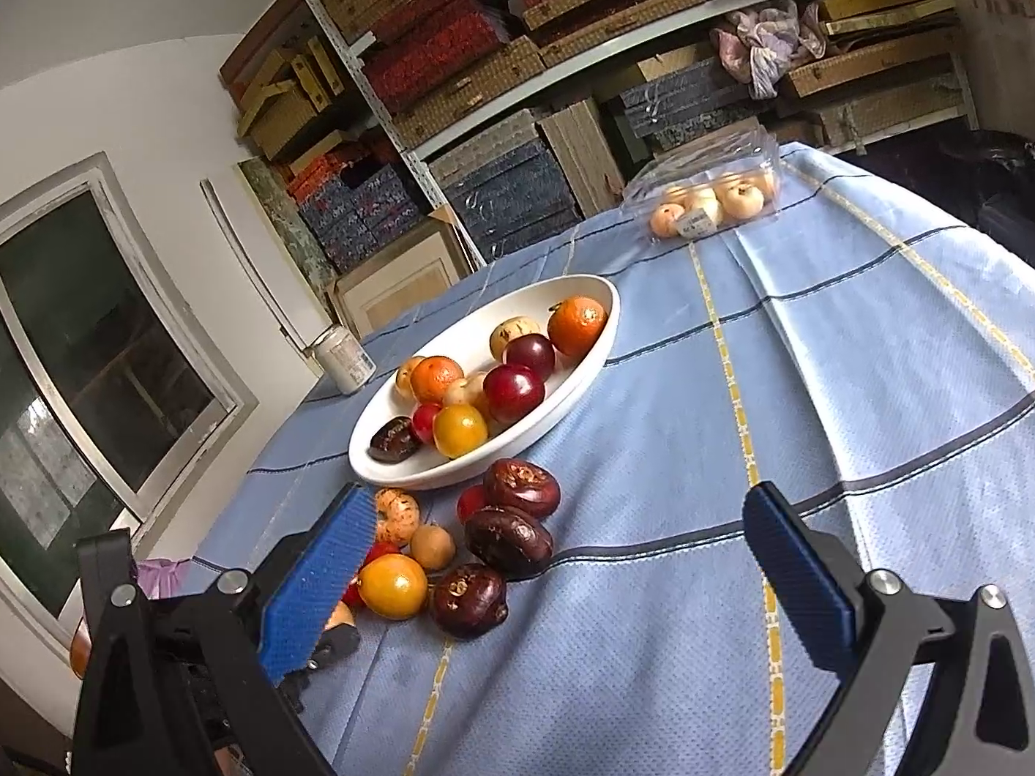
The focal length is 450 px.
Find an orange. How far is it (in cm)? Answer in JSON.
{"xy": [579, 318], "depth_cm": 31.6}
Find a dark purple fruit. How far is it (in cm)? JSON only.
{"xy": [469, 605], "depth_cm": 18.6}
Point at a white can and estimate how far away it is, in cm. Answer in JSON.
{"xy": [339, 351], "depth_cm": 57.1}
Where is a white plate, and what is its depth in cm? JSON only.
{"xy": [465, 340], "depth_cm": 46.5}
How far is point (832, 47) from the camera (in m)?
0.85
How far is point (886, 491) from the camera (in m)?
0.14
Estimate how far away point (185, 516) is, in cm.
92.0
